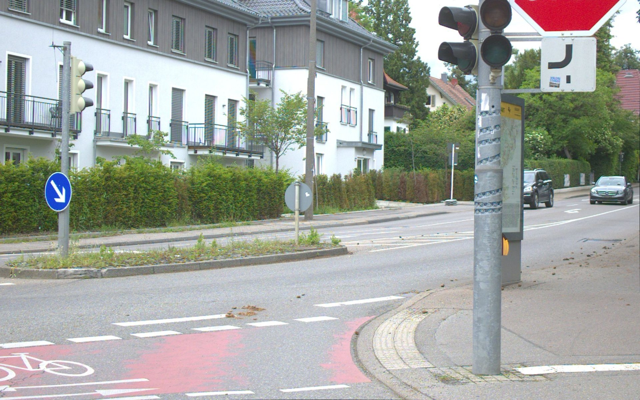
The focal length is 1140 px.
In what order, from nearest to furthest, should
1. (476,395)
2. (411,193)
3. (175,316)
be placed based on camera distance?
(476,395), (175,316), (411,193)

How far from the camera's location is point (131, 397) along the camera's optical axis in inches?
316

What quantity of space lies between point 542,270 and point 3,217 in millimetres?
15662

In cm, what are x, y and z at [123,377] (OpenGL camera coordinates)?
(-150, -139, -880)

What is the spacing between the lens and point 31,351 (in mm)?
9963

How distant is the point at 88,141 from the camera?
41.6 meters

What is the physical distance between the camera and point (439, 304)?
13.7 meters

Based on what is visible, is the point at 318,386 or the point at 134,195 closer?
the point at 318,386

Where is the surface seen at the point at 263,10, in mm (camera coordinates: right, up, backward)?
(-2877, 9695, -59964)

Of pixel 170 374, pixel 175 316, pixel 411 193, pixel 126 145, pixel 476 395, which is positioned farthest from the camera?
pixel 411 193

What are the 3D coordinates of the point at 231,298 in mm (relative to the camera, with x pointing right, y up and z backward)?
(-1093, -1295, -14518)

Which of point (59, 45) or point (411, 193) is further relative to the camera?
point (411, 193)

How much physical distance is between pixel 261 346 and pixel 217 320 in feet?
5.92

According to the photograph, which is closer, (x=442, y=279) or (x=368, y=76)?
(x=442, y=279)

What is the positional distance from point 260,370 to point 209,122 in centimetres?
4094

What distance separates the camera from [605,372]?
29.9 feet

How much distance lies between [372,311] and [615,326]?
2.89 metres

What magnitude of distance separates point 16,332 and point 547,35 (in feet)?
19.4

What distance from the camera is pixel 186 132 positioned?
159ft

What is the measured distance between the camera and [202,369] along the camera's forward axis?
30.6 ft

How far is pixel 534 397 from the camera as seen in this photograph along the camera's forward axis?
8.45 meters

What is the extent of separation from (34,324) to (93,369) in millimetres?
2819

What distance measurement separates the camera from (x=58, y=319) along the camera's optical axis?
39.9 feet
